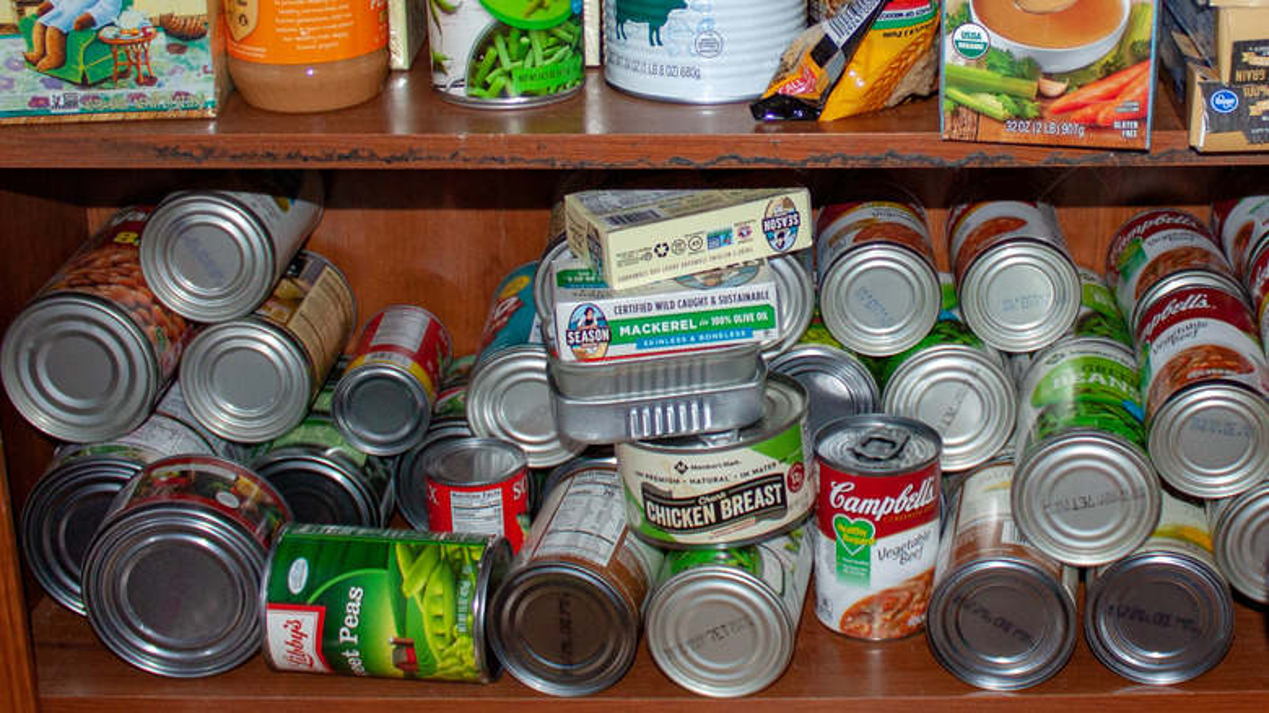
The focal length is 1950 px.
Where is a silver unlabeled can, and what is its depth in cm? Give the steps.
Position in the image: (228, 241)
Edges: (155, 290), (321, 181)
Span in the image = sqrt((321 - 155)^2 + (290 - 181)^2) = 199 px
Real span ≈ 9.8 cm
Depth = focal length * real span / span in the image = 1950 * 9.8 / 199 = 96.0 cm
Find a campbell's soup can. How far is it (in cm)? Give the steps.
Position in the image: (876, 524)
Edges: (871, 638), (880, 415)
Span in the image = sqrt((880 - 871)^2 + (638 - 415)^2) = 223 px
Real span ≈ 10.7 cm
Depth = focal length * real span / span in the image = 1950 * 10.7 / 223 = 93.6 cm
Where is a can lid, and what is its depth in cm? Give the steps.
Position in the image: (1159, 617)
Edges: (1084, 616), (1232, 619)
Span in the image = sqrt((1232 - 1084)^2 + (619 - 616)^2) = 148 px
Real span ≈ 7.1 cm
Depth = focal length * real span / span in the image = 1950 * 7.1 / 148 = 93.5 cm
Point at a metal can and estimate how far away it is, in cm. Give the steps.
Position in the image: (381, 603)
Edges: (261, 599), (488, 606)
Span in the image = sqrt((488 - 261)^2 + (606 - 599)^2) = 227 px
Real span ≈ 10.8 cm
Depth = focal length * real span / span in the image = 1950 * 10.8 / 227 = 92.8 cm
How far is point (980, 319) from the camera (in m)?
0.973
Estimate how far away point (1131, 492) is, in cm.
92.5
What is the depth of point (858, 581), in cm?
94.8
